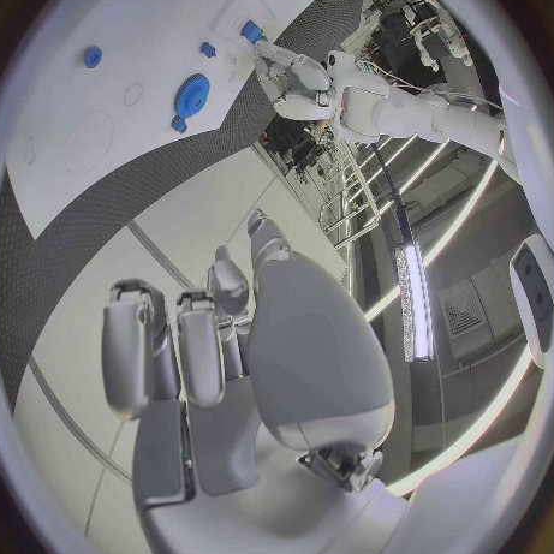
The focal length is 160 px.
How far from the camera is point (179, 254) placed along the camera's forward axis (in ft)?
2.668

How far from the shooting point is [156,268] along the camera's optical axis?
2.361 ft

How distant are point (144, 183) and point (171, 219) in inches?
27.69

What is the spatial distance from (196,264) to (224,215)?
0.337 m

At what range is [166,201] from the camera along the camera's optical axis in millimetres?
790

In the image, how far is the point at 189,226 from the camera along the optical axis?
2.857ft

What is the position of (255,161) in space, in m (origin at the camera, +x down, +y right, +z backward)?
(-0.738, -0.168, -1.171)

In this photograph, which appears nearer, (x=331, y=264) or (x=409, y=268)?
(x=409, y=268)

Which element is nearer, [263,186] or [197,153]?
[197,153]

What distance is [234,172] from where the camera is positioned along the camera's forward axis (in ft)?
3.557

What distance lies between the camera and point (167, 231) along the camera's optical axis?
781mm

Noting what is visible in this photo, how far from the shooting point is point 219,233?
1.000 m

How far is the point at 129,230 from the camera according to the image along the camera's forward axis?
63.8 cm

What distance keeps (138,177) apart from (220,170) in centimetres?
96.7

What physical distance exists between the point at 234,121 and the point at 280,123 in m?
1.705

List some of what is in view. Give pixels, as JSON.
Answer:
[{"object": "gear", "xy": [192, 96]}]

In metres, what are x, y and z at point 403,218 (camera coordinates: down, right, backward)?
(-0.202, 0.545, -0.566)

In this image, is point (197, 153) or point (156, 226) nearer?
point (197, 153)
